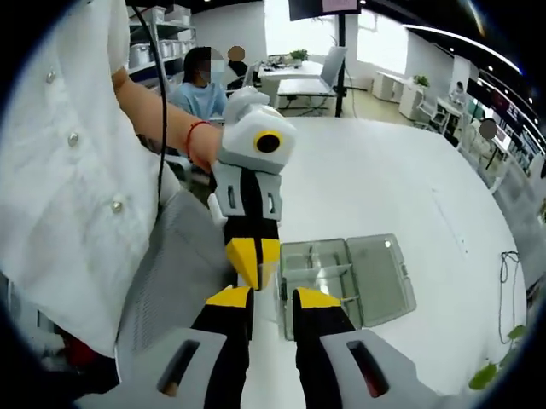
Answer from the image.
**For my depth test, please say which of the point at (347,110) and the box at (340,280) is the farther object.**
the point at (347,110)

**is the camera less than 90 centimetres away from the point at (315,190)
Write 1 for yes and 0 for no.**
1

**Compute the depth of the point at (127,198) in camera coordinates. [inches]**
5.7 inches

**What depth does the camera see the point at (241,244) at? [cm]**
14.9 centimetres

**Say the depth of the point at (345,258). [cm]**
29.0 centimetres

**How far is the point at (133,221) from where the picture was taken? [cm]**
15.0 centimetres

